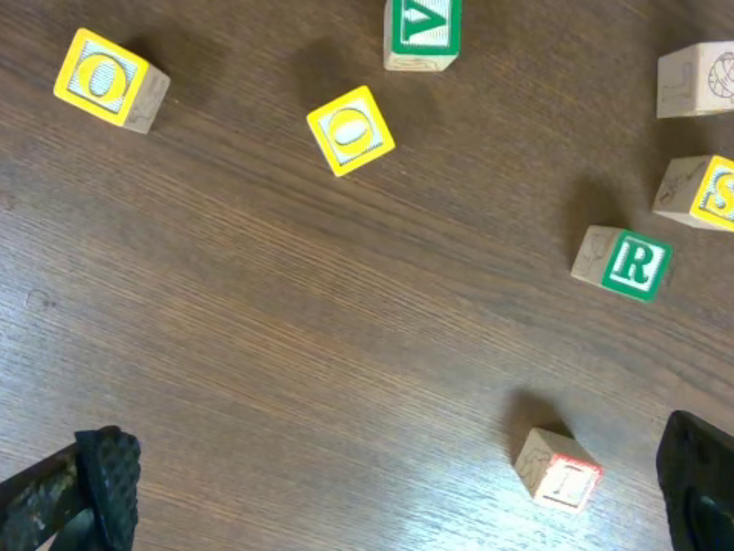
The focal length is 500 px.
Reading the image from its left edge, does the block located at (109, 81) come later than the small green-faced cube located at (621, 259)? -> no
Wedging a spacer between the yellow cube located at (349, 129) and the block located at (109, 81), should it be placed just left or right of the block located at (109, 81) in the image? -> right
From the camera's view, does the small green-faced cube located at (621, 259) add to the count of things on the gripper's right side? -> yes
